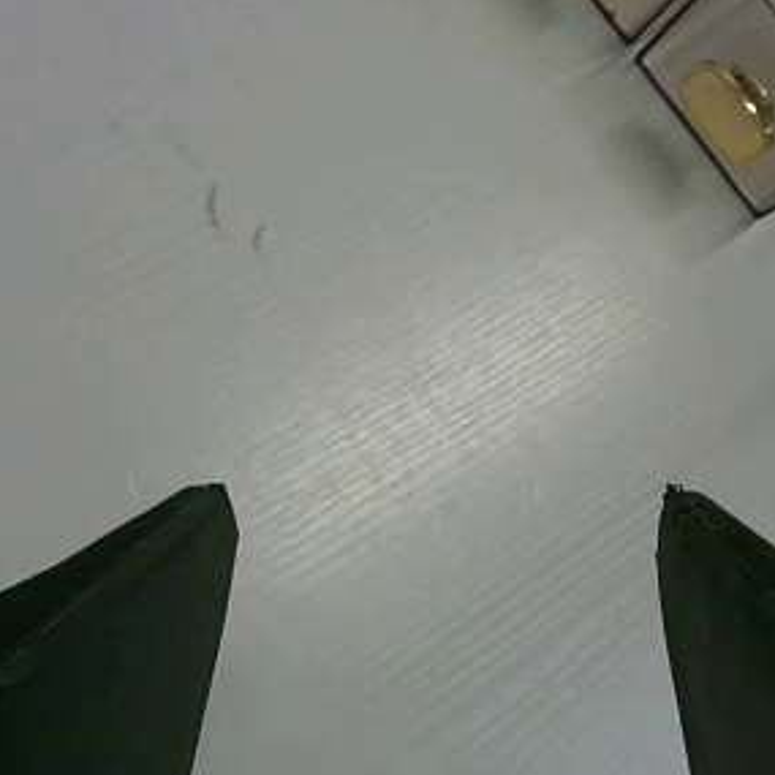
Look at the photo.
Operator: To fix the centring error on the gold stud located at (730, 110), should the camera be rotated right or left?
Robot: Right
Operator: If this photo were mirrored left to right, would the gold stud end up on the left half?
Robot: Yes
